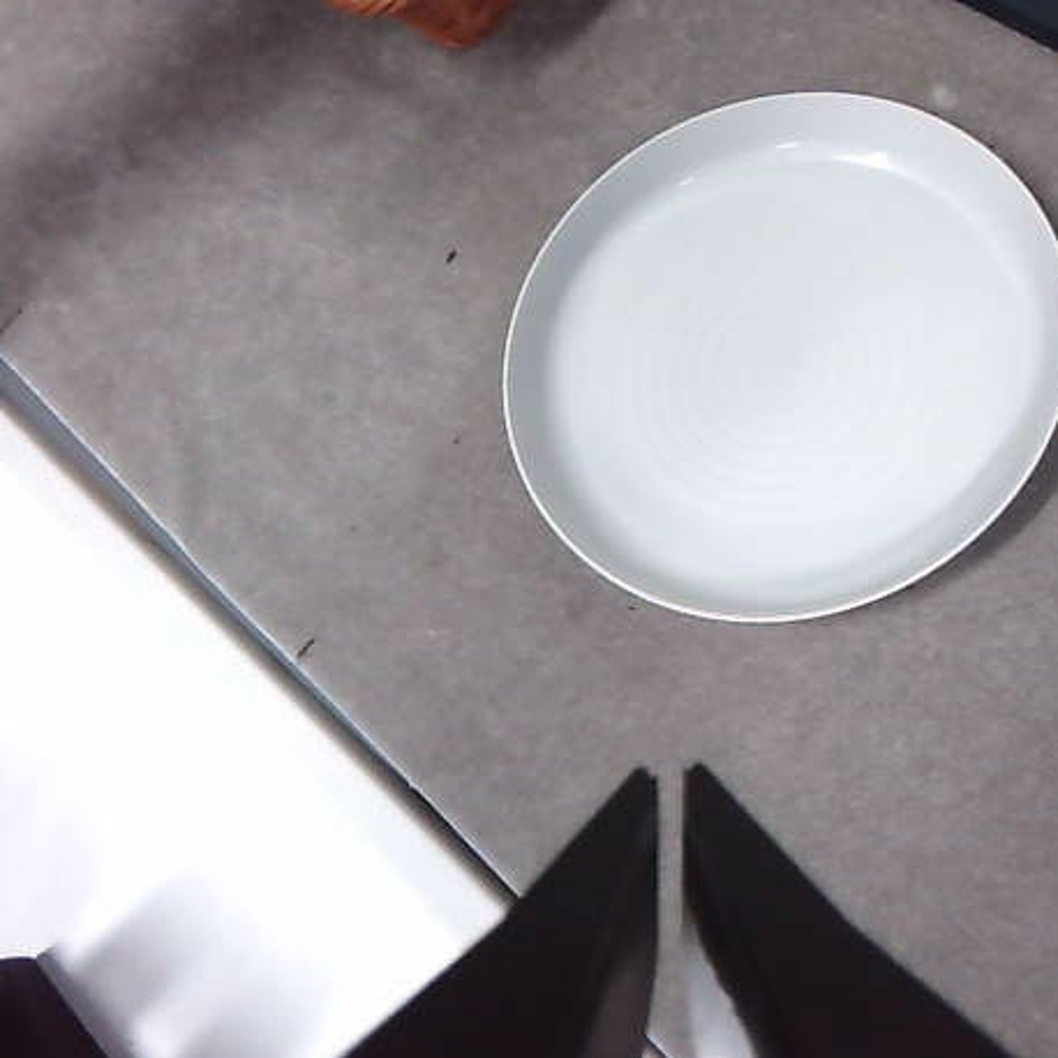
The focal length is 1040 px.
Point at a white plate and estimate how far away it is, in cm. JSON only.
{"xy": [788, 359], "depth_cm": 35.2}
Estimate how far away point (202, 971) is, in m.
0.354
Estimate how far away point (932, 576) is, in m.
0.324
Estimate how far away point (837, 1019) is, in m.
0.072
